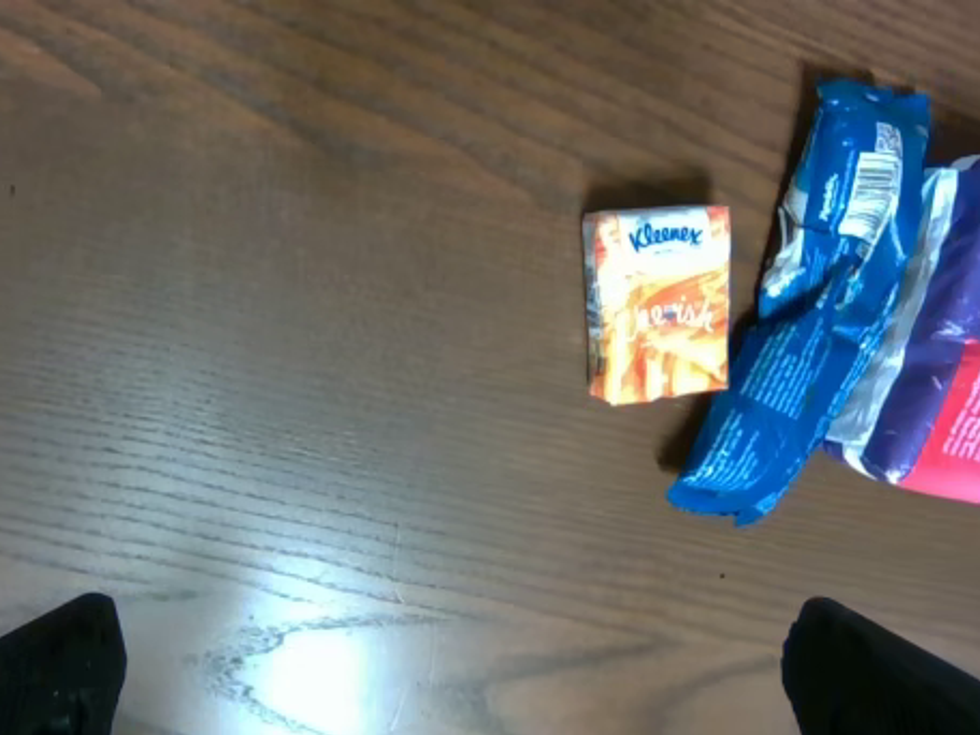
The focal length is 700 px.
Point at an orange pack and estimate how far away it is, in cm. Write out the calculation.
Pixel: (656, 250)
Endpoints: (655, 210), (663, 397)
Apparent size = √((663 − 655)² + (397 − 210)²) = 187 px
True size ≈ 7.2 cm
Depth = focal length × true size / apparent size = 700 × 7.2 / 187 = 27.0 cm
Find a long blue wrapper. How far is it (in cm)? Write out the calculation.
Pixel: (854, 200)
Endpoints: (735, 521), (895, 92)
Apparent size = √((895 − 735)² + (521 − 92)²) = 458 px
True size ≈ 18.8 cm
Depth = focal length × true size / apparent size = 700 × 18.8 / 458 = 28.7 cm
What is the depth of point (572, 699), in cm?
33.4
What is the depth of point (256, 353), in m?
0.27
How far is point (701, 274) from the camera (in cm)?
26.6
